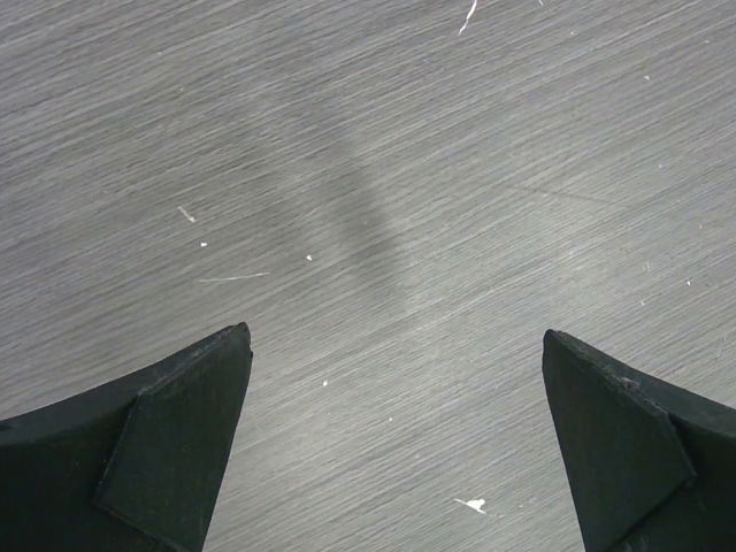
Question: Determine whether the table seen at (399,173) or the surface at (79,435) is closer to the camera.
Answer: surface at (79,435)

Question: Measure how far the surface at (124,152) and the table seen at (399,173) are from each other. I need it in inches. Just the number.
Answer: 5.6

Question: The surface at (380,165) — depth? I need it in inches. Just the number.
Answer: 10.8

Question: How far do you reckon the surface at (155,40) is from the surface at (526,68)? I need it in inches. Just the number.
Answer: 7.7

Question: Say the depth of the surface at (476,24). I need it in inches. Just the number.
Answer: 10.6

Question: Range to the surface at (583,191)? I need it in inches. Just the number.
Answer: 11.3

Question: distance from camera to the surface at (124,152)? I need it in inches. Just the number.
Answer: 10.2

